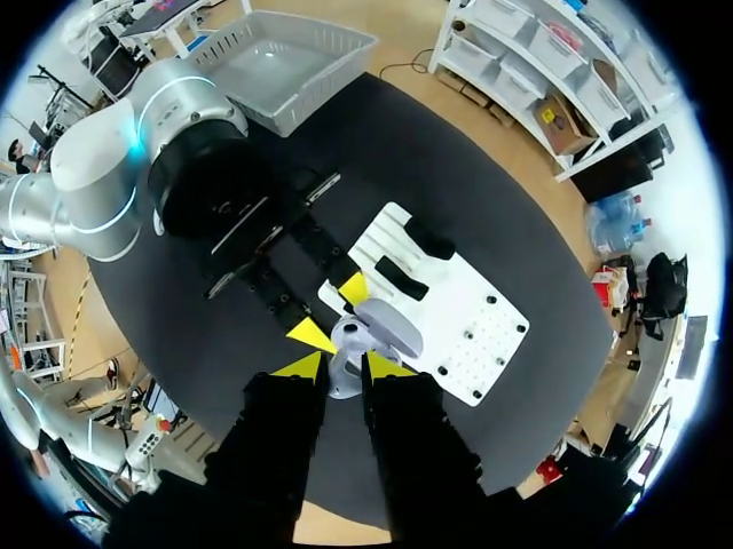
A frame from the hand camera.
> how far is the spot at column 365, row 159 from the spot at column 273, row 348 in real life
A) 15 centimetres
B) 55 centimetres
C) 29 centimetres
D) 8 centimetres
C) 29 centimetres
> I'd like the distance from the camera to the spot at column 243, row 248.
A) 15 centimetres
B) 26 centimetres
C) 45 centimetres
A) 15 centimetres
> What's the distance to the spot at column 365, row 159 from the camera position?
A) 32 centimetres
B) 64 centimetres
A) 32 centimetres
